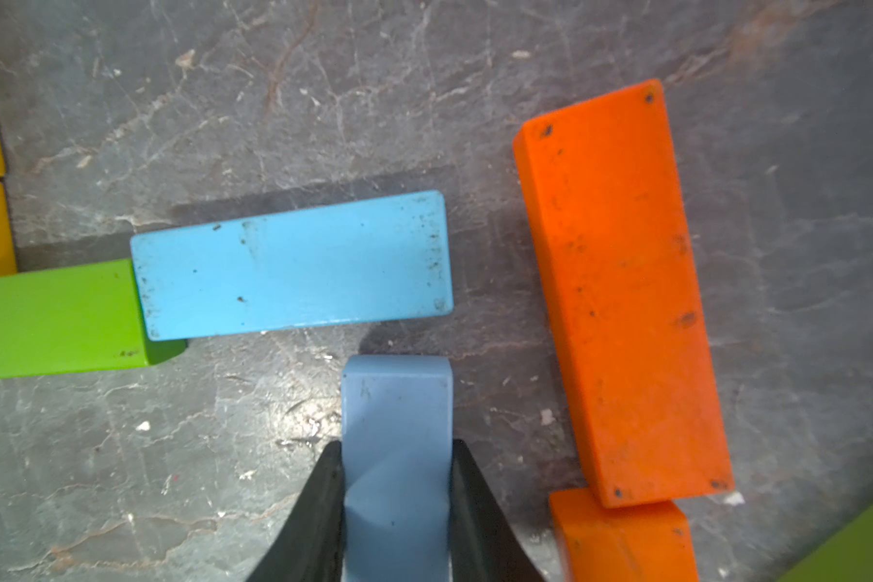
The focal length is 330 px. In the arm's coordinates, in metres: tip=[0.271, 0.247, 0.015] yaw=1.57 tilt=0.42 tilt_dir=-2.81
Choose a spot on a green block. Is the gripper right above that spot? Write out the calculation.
Green block: at (57, 318)
Where the gripper would land: (401, 467)
Error right in the image ≈ -0.102 m
Error up in the image ≈ 0.041 m
Image right, in the arm's axes = (cos(yaw), sin(yaw)) = (cos(1.57), sin(1.57)) = (0.001, 1.000)
Image up, in the arm's axes = (-sin(yaw), cos(yaw)) = (-1.000, 0.001)
Move = error right * image right + error up * image up = -0.102 * (0.001, 1.000) + 0.041 * (-1.000, 0.001) = (-0.041, -0.102) m
New position = tip + move = (0.271, 0.247) + (-0.041, -0.102) = (0.230, 0.145) m
Length of the move = sqrt((-0.041)^2 + (-0.102)^2) = 0.110 m
Lined up (within 0.02 m)? 0.110 >= 0.02, so no
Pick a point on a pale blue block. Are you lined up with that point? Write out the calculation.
Pale blue block: at (396, 398)
Where the gripper would land: (401, 467)
Error right in the image ≈ 0.000 m
Error up in the image ≈ 0.024 m
Image right, in the arm's axes = (cos(yaw), sin(yaw)) = (cos(1.57), sin(1.57)) = (0.001, 1.000)
Image up, in the arm's axes = (-sin(yaw), cos(yaw)) = (-1.000, 0.001)
Move = error right * image right + error up * image up = 0.000 * (0.001, 1.000) + 0.024 * (-1.000, 0.001) = (-0.024, 0.000) m
New position = tip + move = (0.271, 0.247) + (-0.024, 0.000) = (0.247, 0.247) m
Length of the move = sqrt((-0.024)^2 + 0.000^2) = 0.024 m
Lined up (within 0.02 m)? 0.024 >= 0.02, so no
